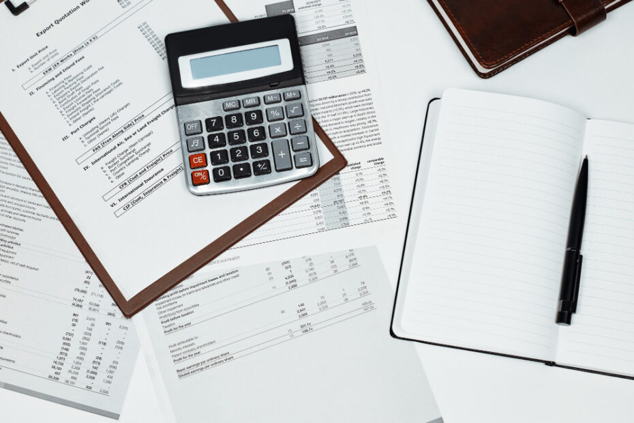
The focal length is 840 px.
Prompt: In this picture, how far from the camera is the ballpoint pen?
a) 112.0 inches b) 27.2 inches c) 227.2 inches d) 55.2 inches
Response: b) 27.2 inches

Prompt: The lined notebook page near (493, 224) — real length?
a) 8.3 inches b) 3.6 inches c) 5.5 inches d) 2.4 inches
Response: a) 8.3 inches

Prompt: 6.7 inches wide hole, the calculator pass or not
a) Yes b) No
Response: a) Yes

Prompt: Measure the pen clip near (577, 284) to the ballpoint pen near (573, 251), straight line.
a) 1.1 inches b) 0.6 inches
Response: a) 1.1 inches

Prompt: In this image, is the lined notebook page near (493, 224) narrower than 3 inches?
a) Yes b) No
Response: b) No

